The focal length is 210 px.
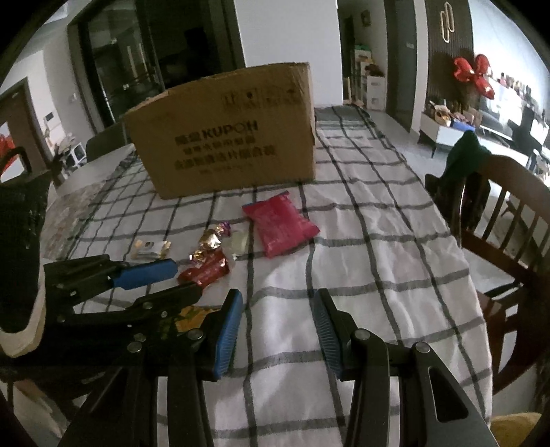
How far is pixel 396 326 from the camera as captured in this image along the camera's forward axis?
135 millimetres

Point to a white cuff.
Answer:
(24,340)

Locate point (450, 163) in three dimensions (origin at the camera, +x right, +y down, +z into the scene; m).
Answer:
(0.320, -0.135, 0.279)

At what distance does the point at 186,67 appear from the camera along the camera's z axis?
3.555 feet

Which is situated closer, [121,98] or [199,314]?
[199,314]

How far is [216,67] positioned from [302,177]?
59.81 inches

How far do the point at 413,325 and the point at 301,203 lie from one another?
0.173m

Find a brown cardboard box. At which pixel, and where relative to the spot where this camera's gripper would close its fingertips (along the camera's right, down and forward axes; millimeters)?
[227, 138], offset (-59, -148, 87)

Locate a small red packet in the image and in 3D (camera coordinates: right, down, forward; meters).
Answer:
(206, 272), at (-0.062, 0.031, 0.174)

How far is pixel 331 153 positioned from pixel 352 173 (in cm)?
6.5

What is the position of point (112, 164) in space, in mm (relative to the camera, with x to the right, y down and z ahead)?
(-564, -246, 523)

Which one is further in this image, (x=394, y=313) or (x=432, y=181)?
(x=432, y=181)

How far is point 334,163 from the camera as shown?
296 millimetres

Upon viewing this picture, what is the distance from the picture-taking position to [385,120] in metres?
2.360

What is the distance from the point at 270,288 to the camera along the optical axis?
0.165m

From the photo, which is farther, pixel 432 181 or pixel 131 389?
pixel 432 181

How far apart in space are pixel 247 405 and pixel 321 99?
1.463 metres

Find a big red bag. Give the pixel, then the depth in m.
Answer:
(280, 227), 0.201 m

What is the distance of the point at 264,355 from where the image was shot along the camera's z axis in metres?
0.137

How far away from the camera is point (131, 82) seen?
3.462 ft

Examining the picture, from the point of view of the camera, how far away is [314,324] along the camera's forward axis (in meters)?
0.150

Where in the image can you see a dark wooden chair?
(498, 206)
